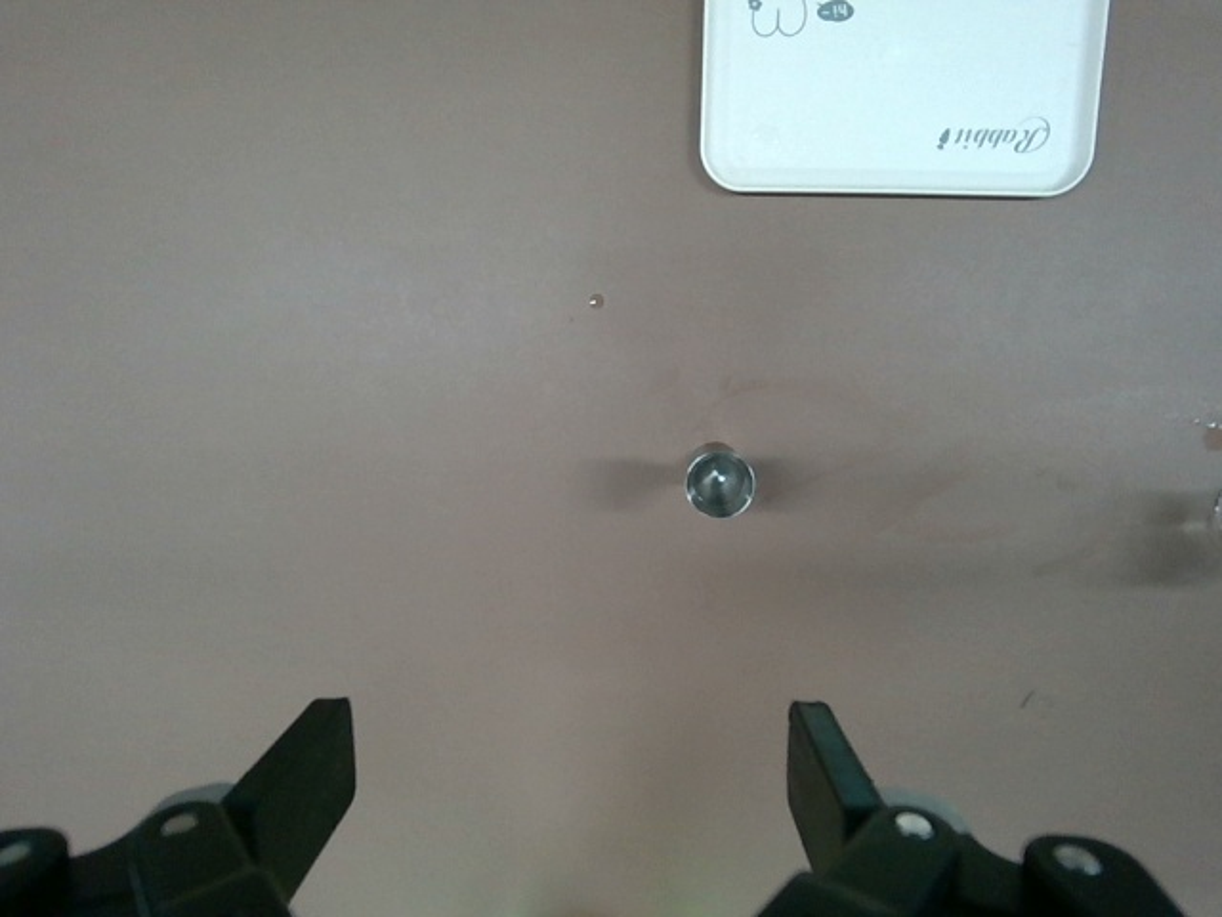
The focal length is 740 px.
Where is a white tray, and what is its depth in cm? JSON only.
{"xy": [905, 96], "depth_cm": 58.5}
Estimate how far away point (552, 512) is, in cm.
63.9
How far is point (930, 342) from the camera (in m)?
0.611
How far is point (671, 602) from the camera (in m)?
0.646
